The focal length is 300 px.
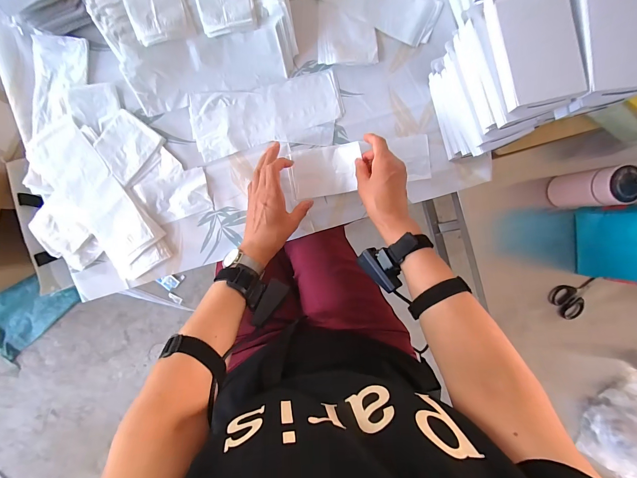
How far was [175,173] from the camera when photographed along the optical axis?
511 mm

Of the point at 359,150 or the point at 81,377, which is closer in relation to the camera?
the point at 359,150

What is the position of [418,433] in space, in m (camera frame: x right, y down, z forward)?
(0.082, 0.160, 0.243)

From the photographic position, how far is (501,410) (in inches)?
11.05

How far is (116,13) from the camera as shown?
428 mm

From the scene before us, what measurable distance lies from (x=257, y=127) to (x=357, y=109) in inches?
7.06

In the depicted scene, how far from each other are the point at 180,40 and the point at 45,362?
1.23 m

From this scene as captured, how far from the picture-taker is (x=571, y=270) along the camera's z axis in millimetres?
613

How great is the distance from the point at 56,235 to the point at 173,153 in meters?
0.24

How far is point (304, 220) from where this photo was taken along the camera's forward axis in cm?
52.8

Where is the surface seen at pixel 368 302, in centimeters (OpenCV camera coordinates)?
(8.8, 11.2, 52.2)

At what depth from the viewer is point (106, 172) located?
499 millimetres

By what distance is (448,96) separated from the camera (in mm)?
467

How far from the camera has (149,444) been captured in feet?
0.88

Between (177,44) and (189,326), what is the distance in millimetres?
423

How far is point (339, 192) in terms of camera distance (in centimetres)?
52.1

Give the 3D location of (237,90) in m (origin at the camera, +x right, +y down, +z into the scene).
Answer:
(-0.141, -0.258, 0.512)

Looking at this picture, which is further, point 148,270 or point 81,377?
point 81,377

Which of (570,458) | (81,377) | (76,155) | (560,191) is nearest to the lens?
(570,458)

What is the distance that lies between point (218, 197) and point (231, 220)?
0.149 ft

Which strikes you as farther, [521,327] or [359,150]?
[521,327]

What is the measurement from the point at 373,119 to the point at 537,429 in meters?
0.47

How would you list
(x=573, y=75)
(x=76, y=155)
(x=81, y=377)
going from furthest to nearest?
(x=81, y=377)
(x=76, y=155)
(x=573, y=75)
